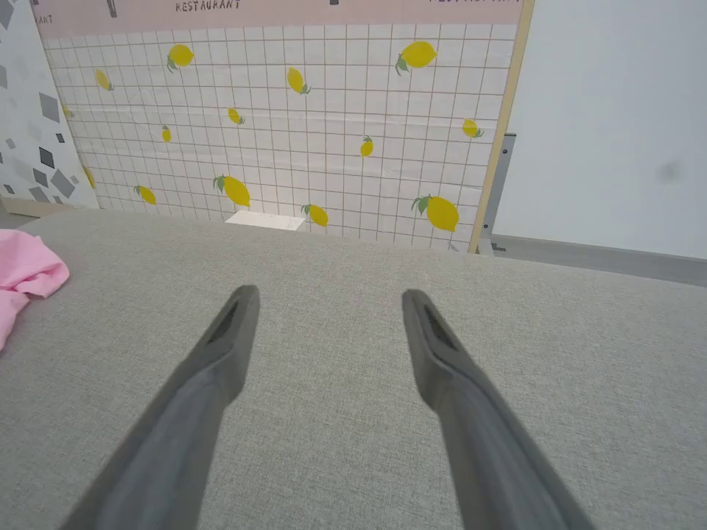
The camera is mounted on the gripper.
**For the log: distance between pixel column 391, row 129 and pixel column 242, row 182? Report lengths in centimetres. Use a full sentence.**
A straight line from pixel column 391, row 129 to pixel column 242, row 182 would be 44.1cm long.

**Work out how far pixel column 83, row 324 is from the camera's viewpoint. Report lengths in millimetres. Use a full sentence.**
Pixel column 83, row 324 sits 310mm from the camera.

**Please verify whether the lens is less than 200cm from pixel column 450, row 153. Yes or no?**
Yes.

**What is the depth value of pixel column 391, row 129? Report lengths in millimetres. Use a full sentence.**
Along the camera's viewing axis, pixel column 391, row 129 is 858mm out.

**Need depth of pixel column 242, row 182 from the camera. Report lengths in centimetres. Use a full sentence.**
Pixel column 242, row 182 is at a depth of 101.5cm.

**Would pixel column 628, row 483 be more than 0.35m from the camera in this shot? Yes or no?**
No.

